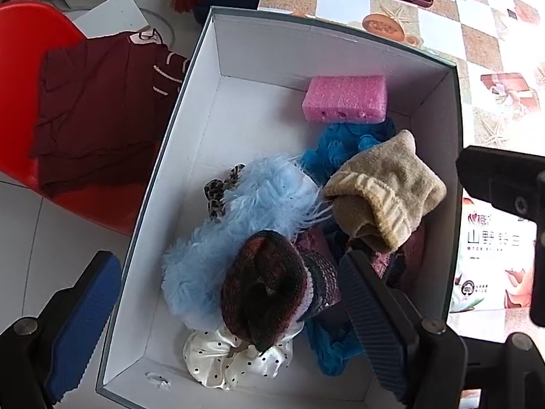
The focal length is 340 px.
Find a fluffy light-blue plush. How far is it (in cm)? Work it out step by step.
Position in the image: (275, 195)
Edge pixels: (171, 311), (303, 171)
Size in pixels = √((303 − 171)² + (311 − 171)²) = 192 px
True size ≈ 12.5 cm
Distance = focal length × true size ÷ size in pixels = 340 × 12.5 ÷ 192 = 22.1 cm
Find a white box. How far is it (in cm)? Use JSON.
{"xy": [254, 64], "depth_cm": 30.6}
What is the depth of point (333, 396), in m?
0.238
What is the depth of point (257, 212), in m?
0.210
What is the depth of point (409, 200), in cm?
19.0
